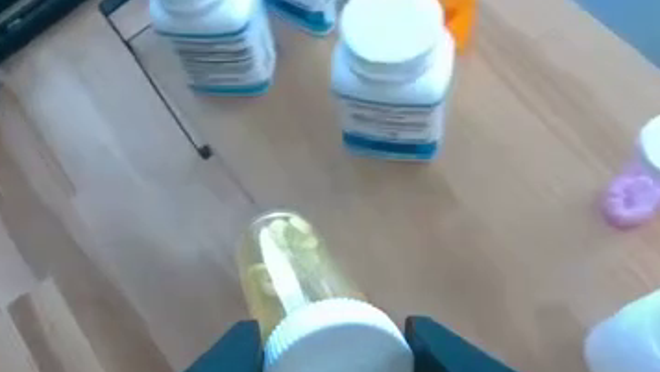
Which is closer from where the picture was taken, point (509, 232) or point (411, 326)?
point (411, 326)

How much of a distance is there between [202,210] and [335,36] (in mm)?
196

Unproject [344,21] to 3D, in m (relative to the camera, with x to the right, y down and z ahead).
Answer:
(0.005, -0.063, 0.241)

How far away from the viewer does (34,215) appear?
486 millimetres

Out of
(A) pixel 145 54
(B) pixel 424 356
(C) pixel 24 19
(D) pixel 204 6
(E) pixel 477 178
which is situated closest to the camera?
(B) pixel 424 356

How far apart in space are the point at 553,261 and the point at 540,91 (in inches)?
3.50

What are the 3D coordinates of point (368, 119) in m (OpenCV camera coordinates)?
(0.017, -0.029, 0.272)

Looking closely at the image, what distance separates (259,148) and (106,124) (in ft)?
0.836

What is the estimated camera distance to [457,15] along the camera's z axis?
0.307m

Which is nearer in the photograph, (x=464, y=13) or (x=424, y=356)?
(x=424, y=356)

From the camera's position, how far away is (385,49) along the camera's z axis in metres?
0.234

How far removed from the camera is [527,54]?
324mm

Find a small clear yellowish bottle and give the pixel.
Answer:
(298, 285)

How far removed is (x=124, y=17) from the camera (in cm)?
55.9

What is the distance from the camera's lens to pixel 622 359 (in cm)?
22.2

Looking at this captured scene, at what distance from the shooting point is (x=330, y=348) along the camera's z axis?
94mm

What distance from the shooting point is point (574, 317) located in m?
0.267

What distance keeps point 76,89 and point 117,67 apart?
4.2 cm
